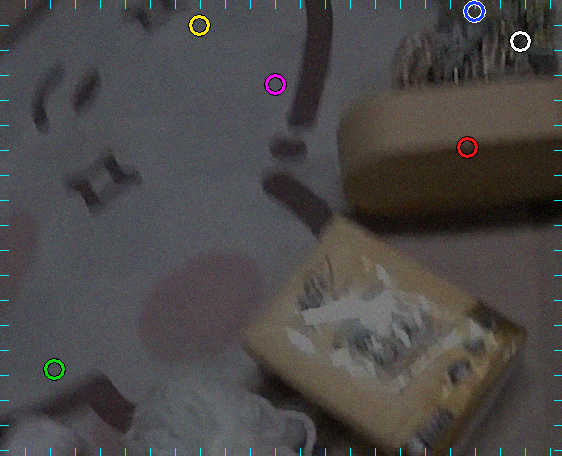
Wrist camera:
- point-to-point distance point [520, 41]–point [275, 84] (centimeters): 10
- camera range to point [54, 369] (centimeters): 24
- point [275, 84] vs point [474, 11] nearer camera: point [474, 11]
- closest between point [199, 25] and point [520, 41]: point [520, 41]
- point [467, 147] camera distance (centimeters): 19
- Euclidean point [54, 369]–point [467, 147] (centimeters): 17
